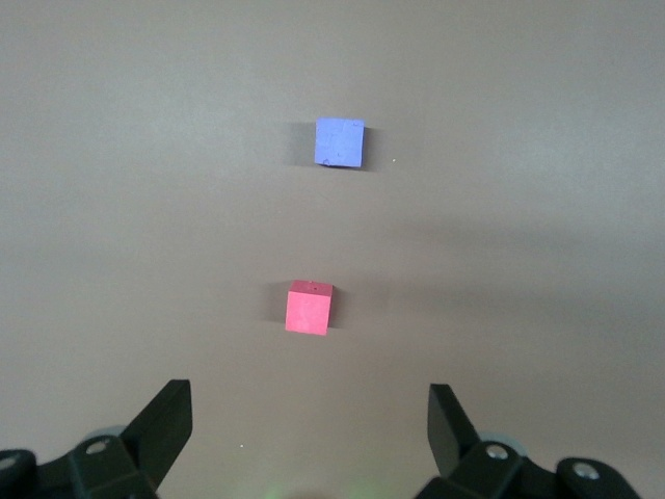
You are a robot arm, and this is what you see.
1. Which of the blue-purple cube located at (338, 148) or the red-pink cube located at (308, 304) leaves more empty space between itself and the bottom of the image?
the blue-purple cube
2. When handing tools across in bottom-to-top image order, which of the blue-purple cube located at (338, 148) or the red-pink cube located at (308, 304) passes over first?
the red-pink cube
